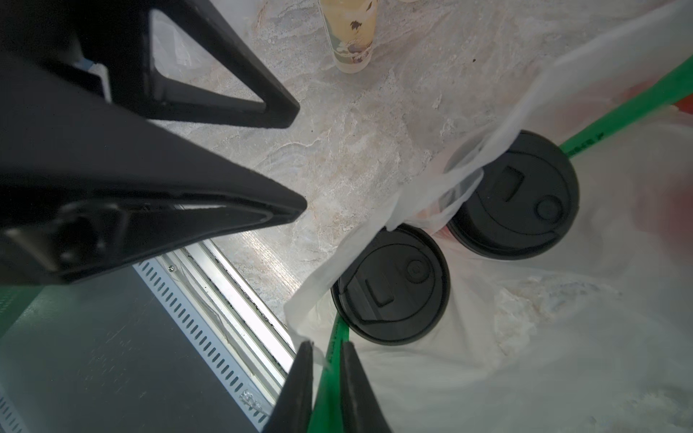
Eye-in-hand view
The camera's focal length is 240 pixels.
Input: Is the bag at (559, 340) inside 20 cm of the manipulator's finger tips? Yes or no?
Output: No
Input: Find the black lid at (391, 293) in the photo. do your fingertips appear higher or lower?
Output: Lower
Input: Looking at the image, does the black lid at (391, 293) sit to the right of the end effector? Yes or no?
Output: Yes
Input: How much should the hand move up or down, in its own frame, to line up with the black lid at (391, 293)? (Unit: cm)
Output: down: 3.7
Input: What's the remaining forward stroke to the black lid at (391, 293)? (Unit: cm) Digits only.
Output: 7.2
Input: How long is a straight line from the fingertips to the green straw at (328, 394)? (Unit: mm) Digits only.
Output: 14
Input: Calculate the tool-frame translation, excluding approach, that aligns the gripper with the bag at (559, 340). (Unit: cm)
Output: right: 29.5 and down: 18.6
